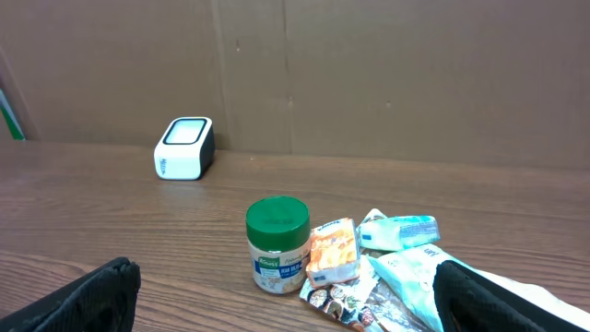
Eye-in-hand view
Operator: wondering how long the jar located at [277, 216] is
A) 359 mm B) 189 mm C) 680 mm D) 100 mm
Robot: D
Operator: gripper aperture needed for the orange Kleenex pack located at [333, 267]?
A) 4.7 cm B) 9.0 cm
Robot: A
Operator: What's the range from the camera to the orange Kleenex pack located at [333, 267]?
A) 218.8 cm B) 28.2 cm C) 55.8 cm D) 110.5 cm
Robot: B
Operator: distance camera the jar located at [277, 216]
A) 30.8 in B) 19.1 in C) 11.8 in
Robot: C
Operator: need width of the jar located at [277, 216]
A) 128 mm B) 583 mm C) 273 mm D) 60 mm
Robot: D
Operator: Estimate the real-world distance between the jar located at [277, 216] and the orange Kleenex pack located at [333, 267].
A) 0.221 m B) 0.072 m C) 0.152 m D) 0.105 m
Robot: B
